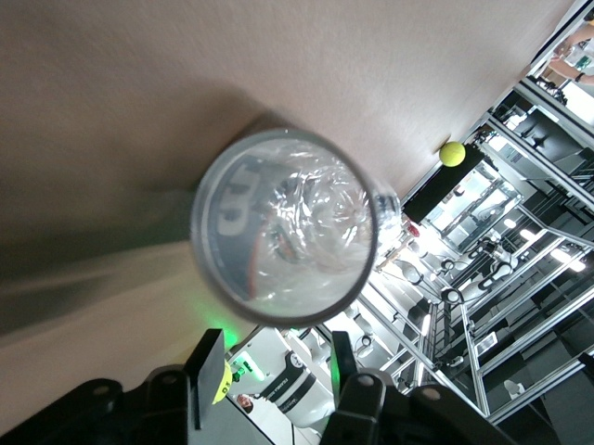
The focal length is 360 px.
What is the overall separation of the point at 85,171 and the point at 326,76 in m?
0.108

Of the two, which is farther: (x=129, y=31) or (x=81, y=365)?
(x=81, y=365)

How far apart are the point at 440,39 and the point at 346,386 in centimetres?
23.7

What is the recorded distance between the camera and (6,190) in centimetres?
8.2

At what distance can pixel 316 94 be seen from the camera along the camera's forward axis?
0.540ft

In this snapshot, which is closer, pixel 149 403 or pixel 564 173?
pixel 149 403

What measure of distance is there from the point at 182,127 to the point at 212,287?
92 millimetres

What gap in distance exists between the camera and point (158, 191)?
0.421ft

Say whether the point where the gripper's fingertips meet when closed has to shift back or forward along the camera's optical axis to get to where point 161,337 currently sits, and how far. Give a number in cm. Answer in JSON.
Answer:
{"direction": "forward", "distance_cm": 10.8}

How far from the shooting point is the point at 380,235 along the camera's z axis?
170 mm

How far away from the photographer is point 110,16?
7.1 centimetres

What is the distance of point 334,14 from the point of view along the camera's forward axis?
0.421 feet

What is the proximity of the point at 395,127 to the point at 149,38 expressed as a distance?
11.89 inches

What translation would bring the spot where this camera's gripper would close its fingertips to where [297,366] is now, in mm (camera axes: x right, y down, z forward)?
(5, 264, 671)

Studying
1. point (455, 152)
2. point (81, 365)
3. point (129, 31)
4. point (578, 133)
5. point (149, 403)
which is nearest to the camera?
point (129, 31)

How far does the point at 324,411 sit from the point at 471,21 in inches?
31.71

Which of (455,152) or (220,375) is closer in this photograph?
(220,375)

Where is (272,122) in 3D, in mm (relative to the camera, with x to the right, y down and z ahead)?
(-12, -45, 154)

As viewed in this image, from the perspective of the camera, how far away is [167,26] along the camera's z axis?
82 mm

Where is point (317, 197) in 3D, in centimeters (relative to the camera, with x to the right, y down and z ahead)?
(0.9, -1.5, 18.1)

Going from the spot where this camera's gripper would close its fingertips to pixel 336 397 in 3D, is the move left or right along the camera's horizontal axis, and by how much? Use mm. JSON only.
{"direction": "right", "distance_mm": 24}

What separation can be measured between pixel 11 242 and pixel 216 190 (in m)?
0.077

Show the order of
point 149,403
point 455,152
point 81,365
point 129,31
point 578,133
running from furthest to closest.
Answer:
point 578,133, point 455,152, point 81,365, point 149,403, point 129,31

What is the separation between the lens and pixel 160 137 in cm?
10.8

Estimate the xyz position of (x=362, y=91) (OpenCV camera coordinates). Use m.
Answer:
(0.036, -0.079, 0.208)

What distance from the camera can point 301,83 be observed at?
148mm

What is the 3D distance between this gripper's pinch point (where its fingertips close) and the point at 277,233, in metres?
0.063
